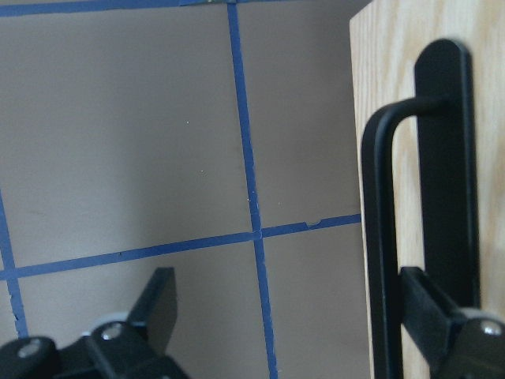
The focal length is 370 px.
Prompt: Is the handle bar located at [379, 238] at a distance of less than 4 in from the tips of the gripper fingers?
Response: yes

